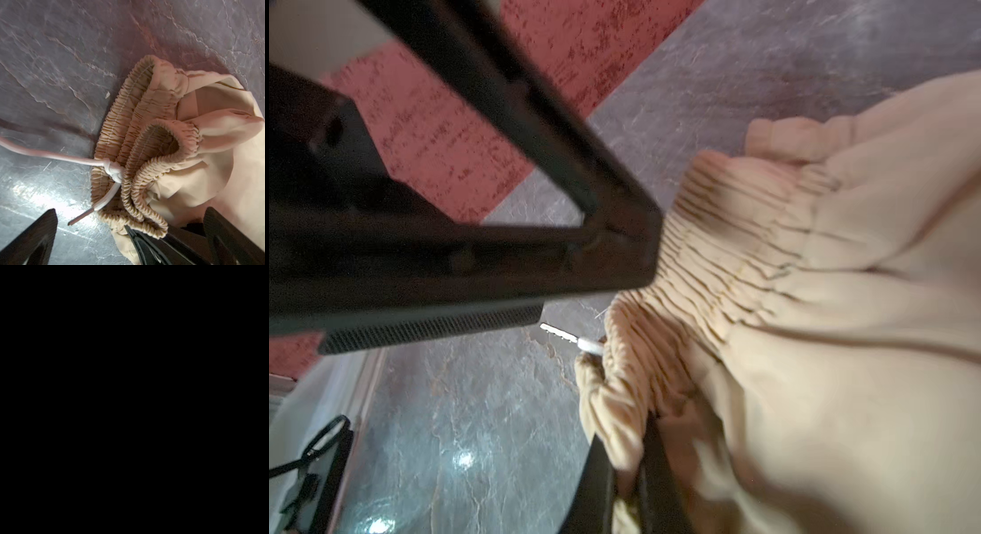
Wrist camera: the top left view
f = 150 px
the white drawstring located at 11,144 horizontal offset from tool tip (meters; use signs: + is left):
0.088
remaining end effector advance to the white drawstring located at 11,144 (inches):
1.4
